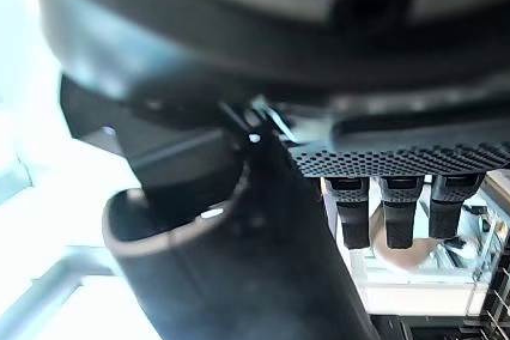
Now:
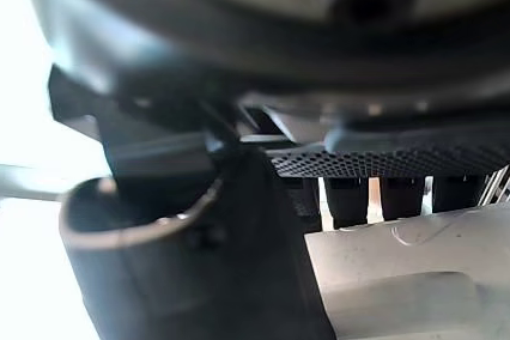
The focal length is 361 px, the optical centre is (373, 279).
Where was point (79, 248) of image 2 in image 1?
moved
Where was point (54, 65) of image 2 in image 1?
on the gripper
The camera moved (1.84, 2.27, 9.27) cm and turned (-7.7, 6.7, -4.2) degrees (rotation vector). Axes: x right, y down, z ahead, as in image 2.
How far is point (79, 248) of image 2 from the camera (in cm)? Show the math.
Same point in image 1: it moved, so can't triangulate
Estimated depth: about 4.3 cm
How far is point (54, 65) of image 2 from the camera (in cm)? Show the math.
Same point in image 1: it moves with the camera, so can't triangulate
Estimated depth: about 4.5 cm
